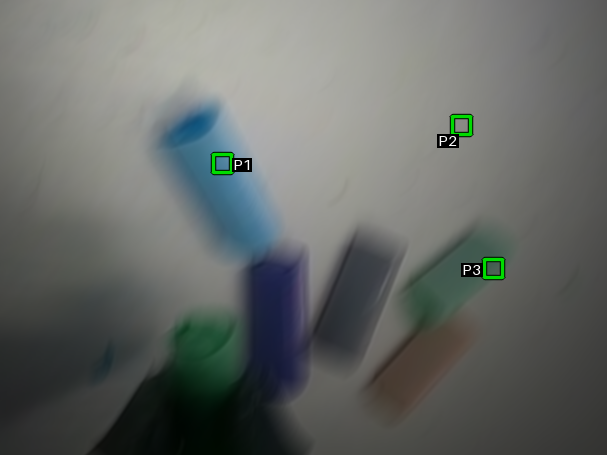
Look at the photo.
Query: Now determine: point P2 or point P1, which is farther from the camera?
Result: point P2
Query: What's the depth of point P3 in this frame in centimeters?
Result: 20.7 centimeters
